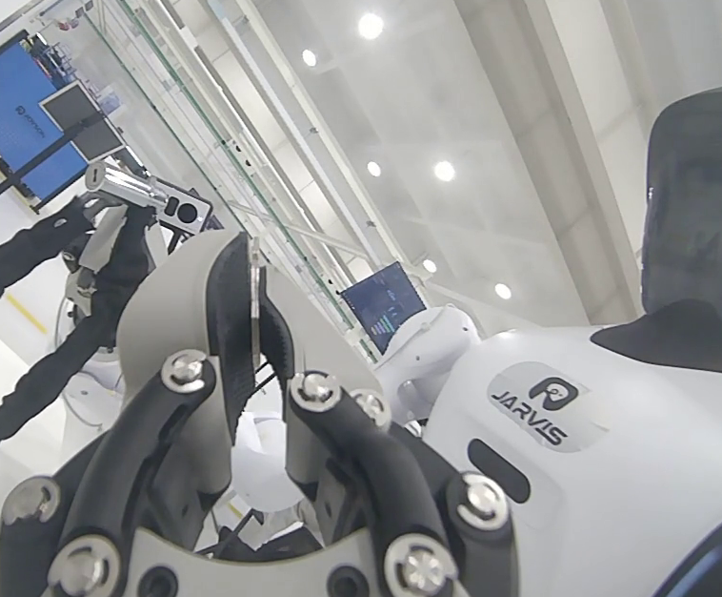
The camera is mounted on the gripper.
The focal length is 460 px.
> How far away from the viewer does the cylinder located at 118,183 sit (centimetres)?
23.2 cm from the camera.
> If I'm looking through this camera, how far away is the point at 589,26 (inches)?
Its depth is about 141.2 in.
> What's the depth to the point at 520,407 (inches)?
Looks like 16.7 in.
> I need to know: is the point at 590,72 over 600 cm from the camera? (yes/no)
no
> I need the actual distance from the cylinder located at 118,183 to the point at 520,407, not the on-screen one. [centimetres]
Best guess: 36.3 cm.
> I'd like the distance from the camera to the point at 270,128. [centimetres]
The camera is 668.9 cm from the point at 270,128.
